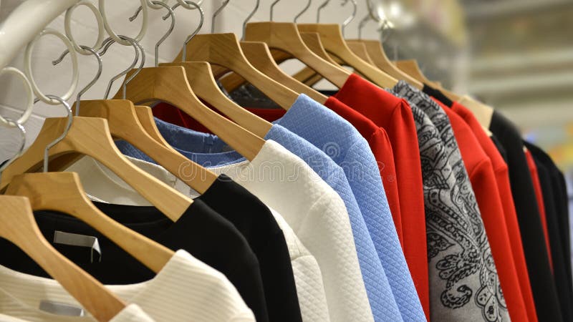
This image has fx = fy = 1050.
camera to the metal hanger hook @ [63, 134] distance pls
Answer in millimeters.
1375 mm.
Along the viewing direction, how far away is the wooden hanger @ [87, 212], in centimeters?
129.4 cm.
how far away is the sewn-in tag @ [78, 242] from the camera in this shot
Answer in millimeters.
1421 mm.
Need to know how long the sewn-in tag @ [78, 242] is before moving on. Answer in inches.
2.7 in.
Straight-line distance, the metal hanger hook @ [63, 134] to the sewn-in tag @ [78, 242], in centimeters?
15.2 cm.
